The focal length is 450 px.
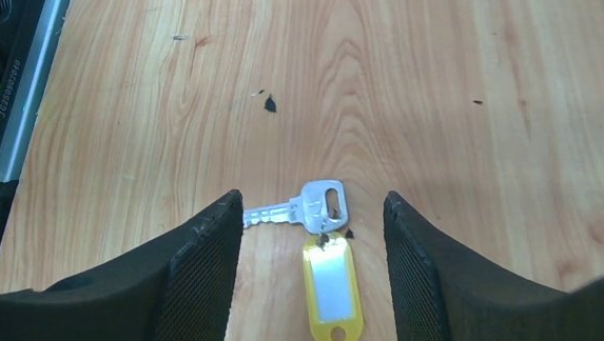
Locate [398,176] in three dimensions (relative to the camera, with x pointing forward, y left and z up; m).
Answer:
(0.205, -0.044, -0.002)

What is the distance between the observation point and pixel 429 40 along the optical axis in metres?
0.23

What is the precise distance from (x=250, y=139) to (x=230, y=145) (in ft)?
0.03

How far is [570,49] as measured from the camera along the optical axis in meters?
0.21

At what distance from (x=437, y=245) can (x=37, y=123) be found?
0.23 m

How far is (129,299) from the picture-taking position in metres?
0.07

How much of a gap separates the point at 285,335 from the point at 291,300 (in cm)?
1.4

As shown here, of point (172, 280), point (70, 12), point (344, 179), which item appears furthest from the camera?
point (70, 12)

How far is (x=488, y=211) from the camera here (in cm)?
19.3

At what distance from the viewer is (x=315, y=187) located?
207 mm

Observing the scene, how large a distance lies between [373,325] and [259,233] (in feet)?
0.21

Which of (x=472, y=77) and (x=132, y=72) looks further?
(x=132, y=72)

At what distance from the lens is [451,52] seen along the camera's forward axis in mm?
221

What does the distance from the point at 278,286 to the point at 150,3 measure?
0.18 meters

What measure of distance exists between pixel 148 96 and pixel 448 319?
21.4 cm

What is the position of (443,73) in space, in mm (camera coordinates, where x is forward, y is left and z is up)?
(218, -70, 48)

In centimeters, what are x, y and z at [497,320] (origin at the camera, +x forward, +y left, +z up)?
(4.6, -2.0, -1.5)

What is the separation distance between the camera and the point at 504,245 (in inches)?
7.38

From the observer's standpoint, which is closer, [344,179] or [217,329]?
[217,329]

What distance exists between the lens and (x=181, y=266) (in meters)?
0.09

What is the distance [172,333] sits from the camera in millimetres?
84

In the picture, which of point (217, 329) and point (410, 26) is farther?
point (410, 26)

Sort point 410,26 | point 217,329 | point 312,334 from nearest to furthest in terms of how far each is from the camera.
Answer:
1. point 217,329
2. point 312,334
3. point 410,26
